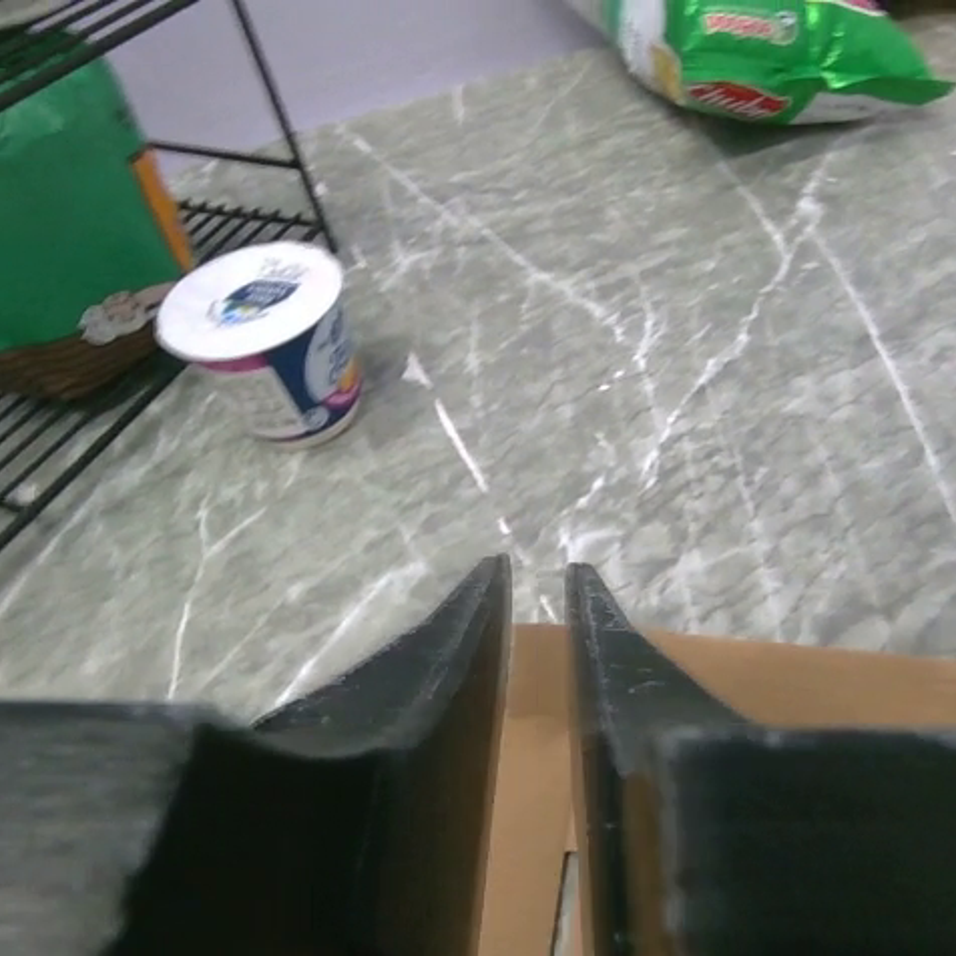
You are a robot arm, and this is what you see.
If the gripper shifted slightly left, as seen from its camera, would its distance to the yogurt cup become larger or smaller?

Smaller

If this photo were rotated a quarter turn anticlockwise, which part would the yogurt cup end up in, bottom or top?

Bottom

